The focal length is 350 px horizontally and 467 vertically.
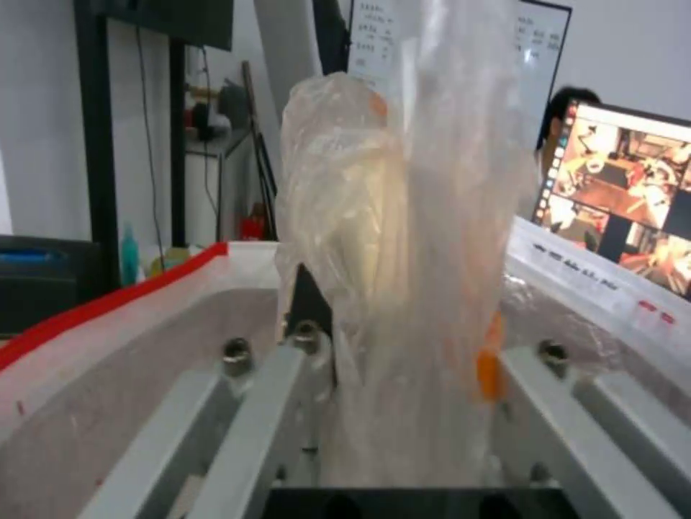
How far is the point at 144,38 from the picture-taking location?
1077mm

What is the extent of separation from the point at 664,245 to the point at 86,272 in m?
1.46

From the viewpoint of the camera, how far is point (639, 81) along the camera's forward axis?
2.74 m

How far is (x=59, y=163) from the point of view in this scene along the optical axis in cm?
77.3

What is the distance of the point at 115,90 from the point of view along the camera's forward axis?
96.4 centimetres

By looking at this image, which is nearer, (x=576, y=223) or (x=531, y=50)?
(x=576, y=223)

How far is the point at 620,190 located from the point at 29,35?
1.52 m

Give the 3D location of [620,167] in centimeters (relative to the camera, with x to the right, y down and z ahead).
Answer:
(84.8, -21.4, 107.4)

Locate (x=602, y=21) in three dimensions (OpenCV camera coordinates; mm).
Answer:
(1933, -1346, 2620)

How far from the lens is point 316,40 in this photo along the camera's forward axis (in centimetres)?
145.3

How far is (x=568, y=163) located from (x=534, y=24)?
192.7 centimetres

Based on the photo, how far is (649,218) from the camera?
103.8 centimetres

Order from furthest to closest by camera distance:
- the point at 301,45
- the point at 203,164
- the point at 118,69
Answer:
the point at 203,164
the point at 301,45
the point at 118,69

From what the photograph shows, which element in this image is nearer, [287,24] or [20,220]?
[20,220]

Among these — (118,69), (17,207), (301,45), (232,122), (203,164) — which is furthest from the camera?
(232,122)

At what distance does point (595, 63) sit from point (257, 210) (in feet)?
9.53

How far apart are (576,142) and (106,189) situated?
1.36 metres

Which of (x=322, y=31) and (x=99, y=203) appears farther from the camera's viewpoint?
(x=322, y=31)

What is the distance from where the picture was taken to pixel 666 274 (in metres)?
1.02

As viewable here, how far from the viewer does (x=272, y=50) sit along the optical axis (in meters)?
1.71

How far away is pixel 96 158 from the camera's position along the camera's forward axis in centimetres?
77.3

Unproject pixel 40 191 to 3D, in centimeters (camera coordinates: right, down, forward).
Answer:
(-64.6, -10.9, 73.5)

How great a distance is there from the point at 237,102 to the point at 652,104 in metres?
3.25
